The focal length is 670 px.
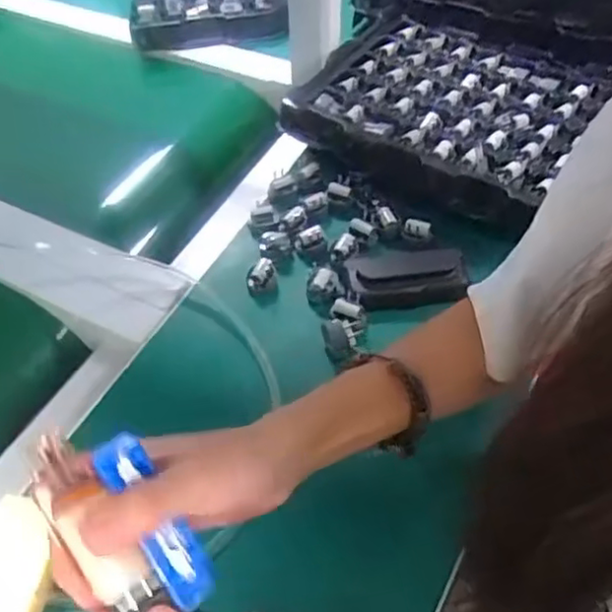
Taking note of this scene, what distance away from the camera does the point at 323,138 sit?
0.668m

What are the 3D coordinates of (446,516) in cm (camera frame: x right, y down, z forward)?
(9.4, 14.1, 44.9)

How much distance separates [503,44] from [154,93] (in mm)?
428

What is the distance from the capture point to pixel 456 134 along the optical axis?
2.124 feet

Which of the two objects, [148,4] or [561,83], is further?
[148,4]

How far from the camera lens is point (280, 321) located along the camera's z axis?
575mm

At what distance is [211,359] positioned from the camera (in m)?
0.559

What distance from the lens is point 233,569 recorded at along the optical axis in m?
0.413

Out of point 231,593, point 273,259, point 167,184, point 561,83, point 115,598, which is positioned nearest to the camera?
point 115,598

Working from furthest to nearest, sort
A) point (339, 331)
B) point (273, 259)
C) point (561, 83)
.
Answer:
point (561, 83) > point (273, 259) > point (339, 331)

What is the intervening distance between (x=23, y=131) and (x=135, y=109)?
160 mm

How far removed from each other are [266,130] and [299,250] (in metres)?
0.250

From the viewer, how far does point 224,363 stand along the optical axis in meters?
0.560

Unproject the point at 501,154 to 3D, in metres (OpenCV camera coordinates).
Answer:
(0.176, -0.137, 0.628)

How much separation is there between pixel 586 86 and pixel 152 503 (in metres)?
0.613

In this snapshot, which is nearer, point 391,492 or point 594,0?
point 391,492

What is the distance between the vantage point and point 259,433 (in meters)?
0.332

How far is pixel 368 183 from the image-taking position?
0.662 metres

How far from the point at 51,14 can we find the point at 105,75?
0.687 ft

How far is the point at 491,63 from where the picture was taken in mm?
724

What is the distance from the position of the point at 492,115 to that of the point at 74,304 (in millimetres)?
438

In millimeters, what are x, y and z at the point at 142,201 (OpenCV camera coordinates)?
(-206, -131, 833)

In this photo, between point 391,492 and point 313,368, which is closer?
point 391,492
